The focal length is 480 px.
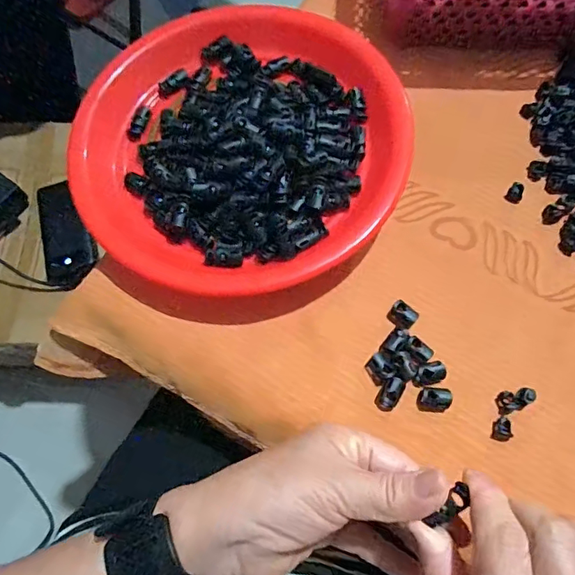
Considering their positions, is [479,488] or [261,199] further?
[261,199]

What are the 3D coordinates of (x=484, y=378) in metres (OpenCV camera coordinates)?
(0.140, 0.065, 0.343)

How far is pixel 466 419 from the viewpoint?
0.333 metres

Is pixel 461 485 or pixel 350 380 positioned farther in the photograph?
pixel 350 380

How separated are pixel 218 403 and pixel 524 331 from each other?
230mm

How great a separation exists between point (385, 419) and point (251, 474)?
0.403 feet

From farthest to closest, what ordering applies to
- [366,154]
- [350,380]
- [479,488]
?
[366,154], [350,380], [479,488]

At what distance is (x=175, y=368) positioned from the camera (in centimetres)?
35.8

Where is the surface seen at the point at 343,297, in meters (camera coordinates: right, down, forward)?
(0.042, 0.008, 0.367)

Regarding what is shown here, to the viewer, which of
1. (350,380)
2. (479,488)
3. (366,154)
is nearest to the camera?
(479,488)

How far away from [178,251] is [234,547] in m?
0.206

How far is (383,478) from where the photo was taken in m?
0.245

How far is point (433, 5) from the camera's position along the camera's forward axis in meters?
0.400

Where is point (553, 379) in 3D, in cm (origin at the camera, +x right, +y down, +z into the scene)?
(18.8, 6.5, 34.1)

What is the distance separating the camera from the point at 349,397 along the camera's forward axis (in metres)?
0.339

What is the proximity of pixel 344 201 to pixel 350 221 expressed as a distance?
1.7 centimetres

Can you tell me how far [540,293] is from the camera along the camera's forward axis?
1.199 feet

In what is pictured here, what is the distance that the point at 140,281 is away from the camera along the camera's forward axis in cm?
36.1

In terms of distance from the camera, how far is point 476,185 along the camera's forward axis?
0.398 m

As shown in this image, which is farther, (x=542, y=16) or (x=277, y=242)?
(x=542, y=16)

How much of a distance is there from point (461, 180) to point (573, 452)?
219mm

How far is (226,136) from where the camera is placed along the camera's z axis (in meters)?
0.366

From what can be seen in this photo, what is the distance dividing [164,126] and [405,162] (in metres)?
0.198
